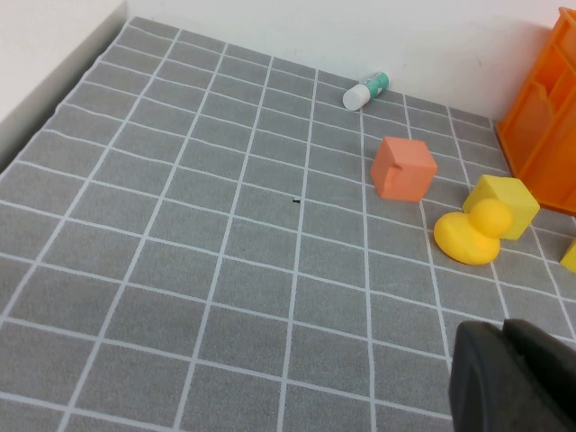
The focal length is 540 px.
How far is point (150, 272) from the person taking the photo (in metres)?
0.33

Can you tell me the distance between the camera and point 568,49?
49.8 centimetres

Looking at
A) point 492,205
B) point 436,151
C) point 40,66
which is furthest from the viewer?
point 436,151

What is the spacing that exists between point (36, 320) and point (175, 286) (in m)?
0.08

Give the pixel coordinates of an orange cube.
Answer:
(402, 167)

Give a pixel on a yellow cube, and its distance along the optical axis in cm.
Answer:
[522,206], 40.6 cm

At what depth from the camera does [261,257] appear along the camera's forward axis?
1.196ft

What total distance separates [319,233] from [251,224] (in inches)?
2.02

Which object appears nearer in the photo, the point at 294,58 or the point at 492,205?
the point at 492,205

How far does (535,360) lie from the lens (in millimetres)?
91

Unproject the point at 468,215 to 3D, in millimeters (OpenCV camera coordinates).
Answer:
(140, -6, 415)

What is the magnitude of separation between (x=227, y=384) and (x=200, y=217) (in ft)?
0.43

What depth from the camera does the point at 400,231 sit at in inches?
16.63

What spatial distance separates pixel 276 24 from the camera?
58.8 cm

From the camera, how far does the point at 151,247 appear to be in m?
0.35

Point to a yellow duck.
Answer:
(471, 232)

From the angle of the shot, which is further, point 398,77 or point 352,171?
point 398,77

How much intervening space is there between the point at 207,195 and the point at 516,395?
33.7 cm

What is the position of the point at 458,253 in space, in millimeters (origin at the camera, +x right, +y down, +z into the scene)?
(128, 22, 402)

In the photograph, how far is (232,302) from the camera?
329 millimetres
